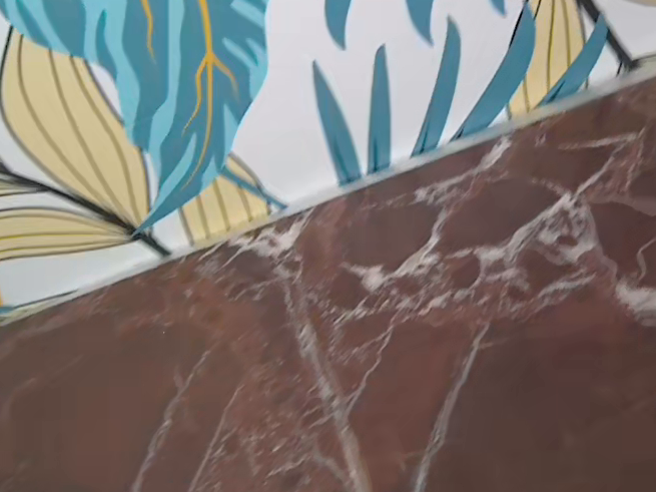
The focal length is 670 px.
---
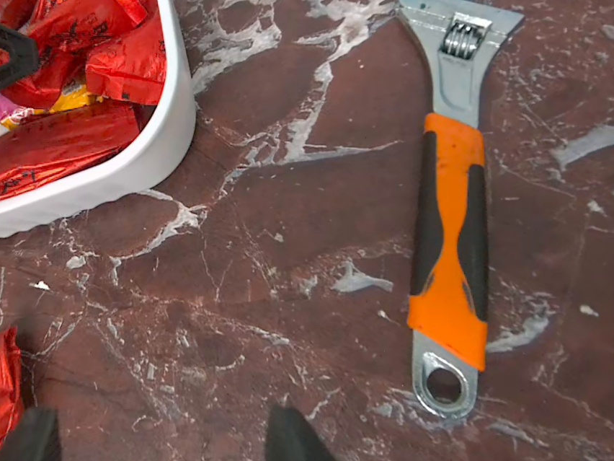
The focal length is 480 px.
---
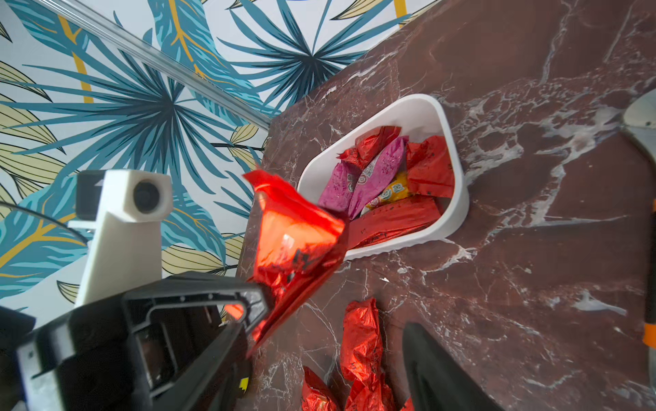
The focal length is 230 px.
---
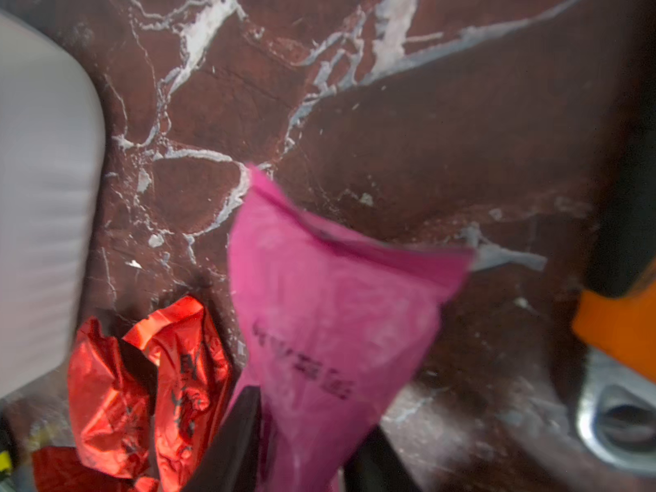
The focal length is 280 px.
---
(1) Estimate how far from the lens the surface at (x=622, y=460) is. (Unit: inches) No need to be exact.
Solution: 3 in
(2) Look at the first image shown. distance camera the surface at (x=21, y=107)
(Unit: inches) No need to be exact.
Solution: 21 in
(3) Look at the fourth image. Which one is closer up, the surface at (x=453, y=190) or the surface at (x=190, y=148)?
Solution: the surface at (x=453, y=190)
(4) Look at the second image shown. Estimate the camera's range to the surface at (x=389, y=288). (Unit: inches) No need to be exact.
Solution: 10 in
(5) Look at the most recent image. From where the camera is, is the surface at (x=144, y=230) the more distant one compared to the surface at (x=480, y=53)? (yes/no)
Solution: yes
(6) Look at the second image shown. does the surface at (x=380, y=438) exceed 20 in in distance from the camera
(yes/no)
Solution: no
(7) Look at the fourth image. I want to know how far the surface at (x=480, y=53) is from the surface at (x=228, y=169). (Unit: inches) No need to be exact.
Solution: 4 in
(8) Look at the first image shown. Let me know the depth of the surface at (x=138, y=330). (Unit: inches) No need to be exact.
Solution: 22 in
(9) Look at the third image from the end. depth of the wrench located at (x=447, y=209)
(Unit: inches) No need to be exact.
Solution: 9 in
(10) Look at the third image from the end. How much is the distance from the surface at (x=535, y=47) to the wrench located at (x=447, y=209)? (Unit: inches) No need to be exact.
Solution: 4 in
